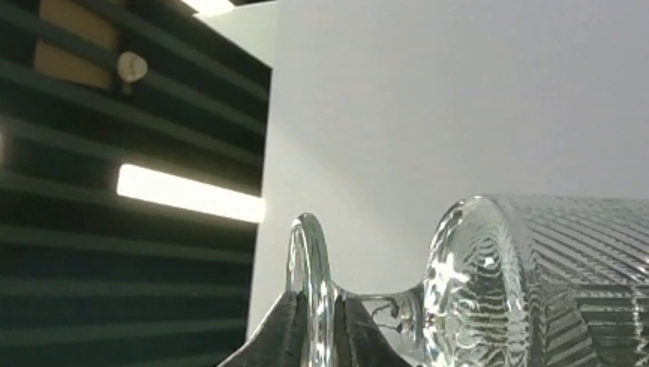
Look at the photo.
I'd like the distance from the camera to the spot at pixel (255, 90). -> approximately 2.86 metres
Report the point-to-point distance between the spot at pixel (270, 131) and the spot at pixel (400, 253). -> approximately 0.26 metres
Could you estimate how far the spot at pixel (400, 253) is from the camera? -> approximately 0.81 metres
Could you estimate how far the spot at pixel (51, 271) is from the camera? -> approximately 1.94 metres
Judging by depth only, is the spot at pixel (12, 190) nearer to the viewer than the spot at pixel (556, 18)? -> no
